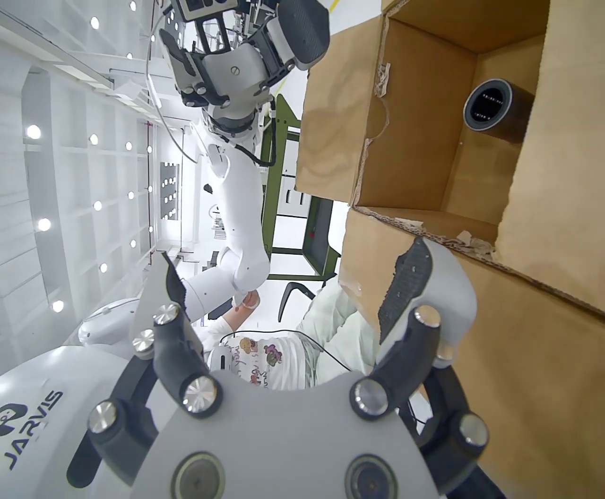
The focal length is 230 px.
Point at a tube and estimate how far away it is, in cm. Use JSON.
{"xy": [491, 108], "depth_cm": 21.9}
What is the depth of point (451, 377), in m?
0.07
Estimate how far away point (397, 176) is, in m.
0.32
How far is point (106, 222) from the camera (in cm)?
507.8
